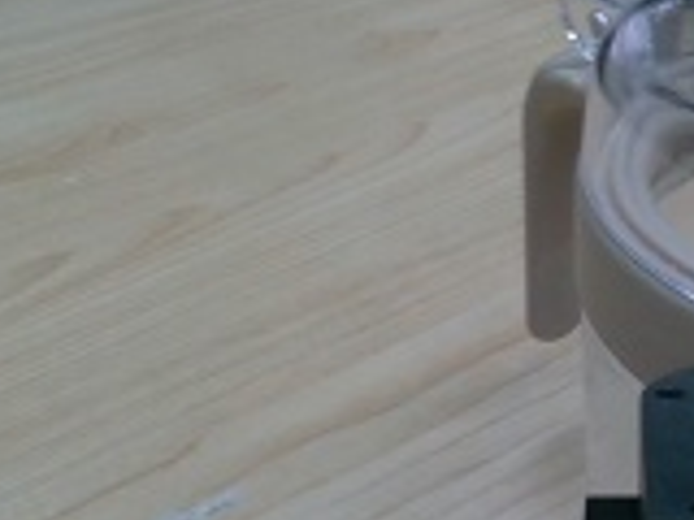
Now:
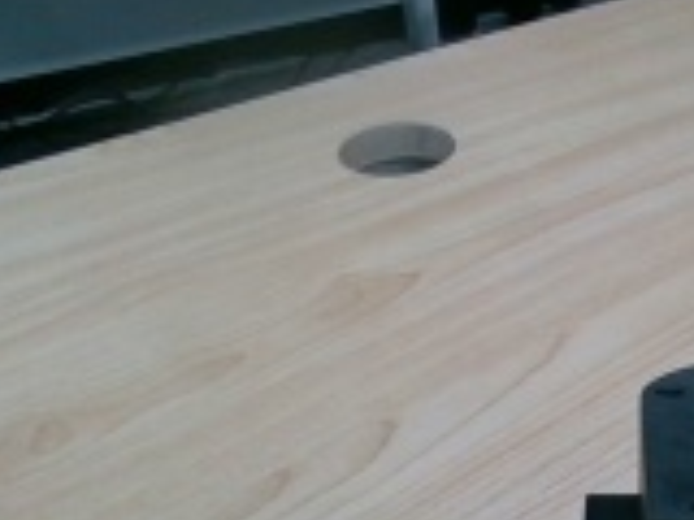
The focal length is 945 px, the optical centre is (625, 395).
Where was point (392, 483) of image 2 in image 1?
[427, 161]
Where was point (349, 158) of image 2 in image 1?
out of view
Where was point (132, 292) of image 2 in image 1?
[184, 43]
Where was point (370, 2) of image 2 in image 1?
out of view
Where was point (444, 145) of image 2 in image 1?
out of view
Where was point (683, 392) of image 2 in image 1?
on the gripper
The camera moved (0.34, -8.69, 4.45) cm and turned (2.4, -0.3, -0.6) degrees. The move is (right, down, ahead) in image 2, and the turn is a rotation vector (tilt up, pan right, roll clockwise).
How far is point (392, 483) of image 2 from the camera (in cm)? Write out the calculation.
In image 1: (427, 161)
Lens distortion: small
Without the rotation = (427, 161) rotated by (-2.4, 0.3, 0.6) degrees = (436, 201)
Parallax in y = 201 - 483 = -282 px
Pixels from centre = 201 - 395 = -194 px
Depth = (focal length * move down - pixels from centre * move ahead) / parallax = (945 * (-8.69) - (-194) * 4.45) / (-282) = (-8212.05 - (-863.3)) / (-282) = -7348.75 / (-282) = 26.1 cm
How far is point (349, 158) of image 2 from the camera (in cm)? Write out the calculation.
In image 1: out of view, so can't triangulate
Depth: about 39.9 cm
